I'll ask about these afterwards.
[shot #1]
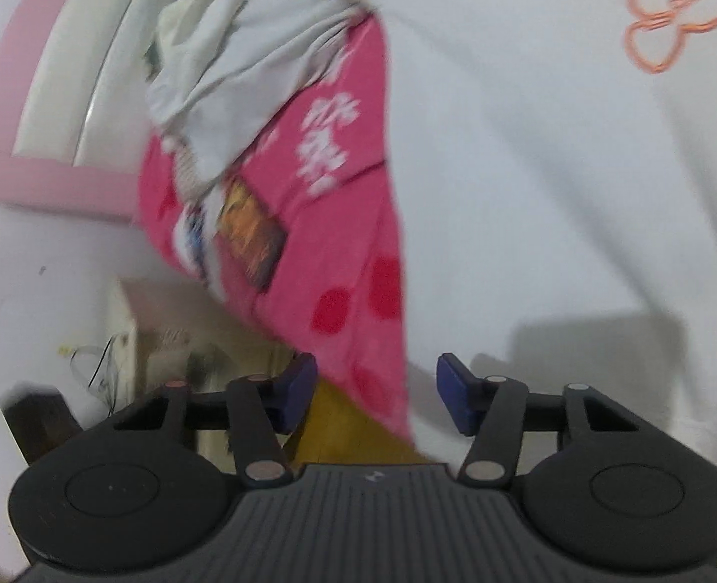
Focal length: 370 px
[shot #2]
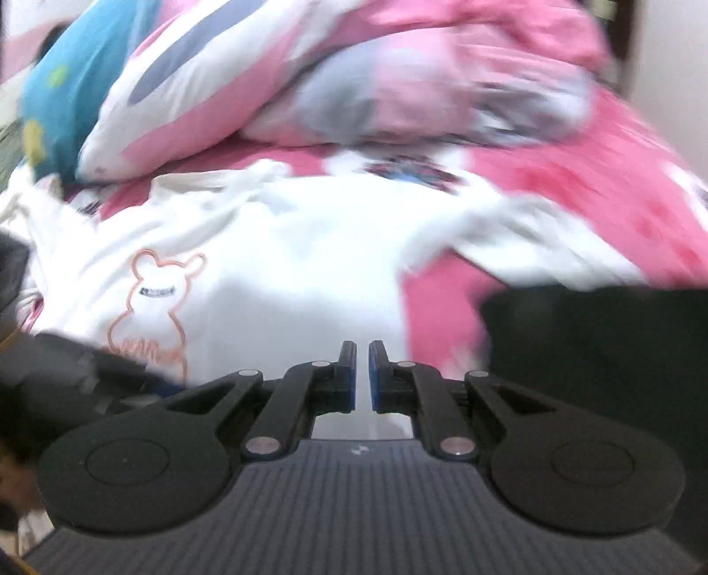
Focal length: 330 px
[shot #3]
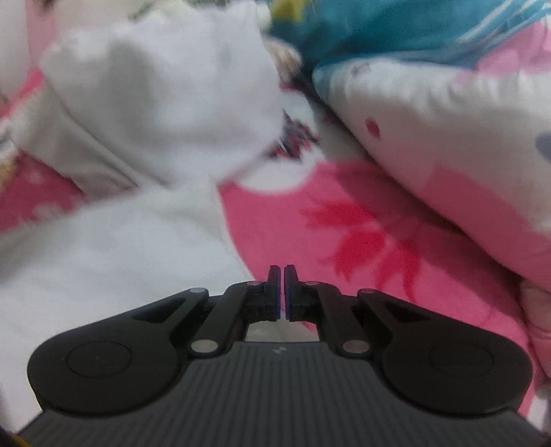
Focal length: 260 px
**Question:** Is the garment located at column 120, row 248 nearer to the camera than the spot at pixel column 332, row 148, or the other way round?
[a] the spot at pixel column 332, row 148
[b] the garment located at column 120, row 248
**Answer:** [b]

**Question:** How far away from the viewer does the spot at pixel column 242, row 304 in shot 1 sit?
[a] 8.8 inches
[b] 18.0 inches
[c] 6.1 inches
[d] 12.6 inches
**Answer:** [b]

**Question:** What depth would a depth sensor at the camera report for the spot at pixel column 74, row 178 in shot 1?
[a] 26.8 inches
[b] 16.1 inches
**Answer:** [a]

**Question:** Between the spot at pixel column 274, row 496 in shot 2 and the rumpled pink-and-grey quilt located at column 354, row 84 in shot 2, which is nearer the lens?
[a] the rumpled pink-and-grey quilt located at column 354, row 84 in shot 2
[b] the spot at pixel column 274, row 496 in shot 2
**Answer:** [b]

